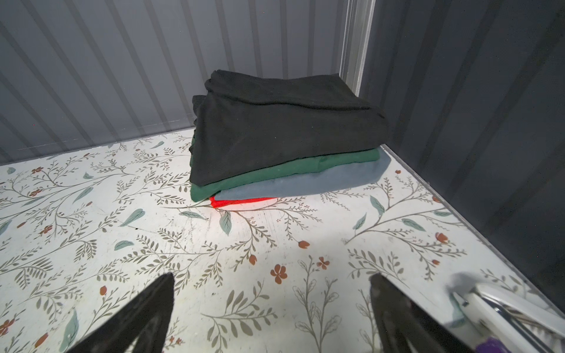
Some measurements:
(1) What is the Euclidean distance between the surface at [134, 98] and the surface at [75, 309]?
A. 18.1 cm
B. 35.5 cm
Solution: B.
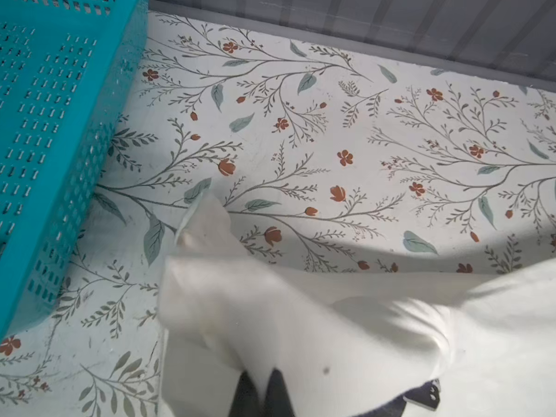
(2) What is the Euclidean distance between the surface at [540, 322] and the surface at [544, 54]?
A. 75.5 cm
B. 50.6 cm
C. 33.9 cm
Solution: C.
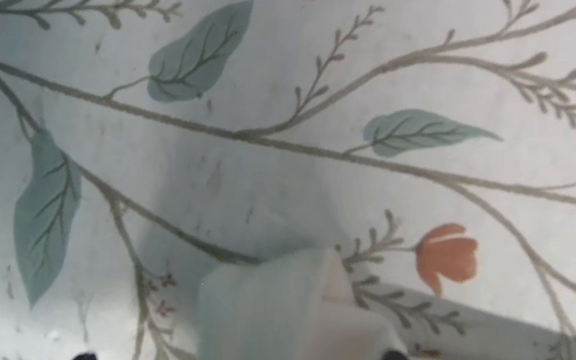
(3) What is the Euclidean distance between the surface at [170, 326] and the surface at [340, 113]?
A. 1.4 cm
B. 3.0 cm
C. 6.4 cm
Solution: C.
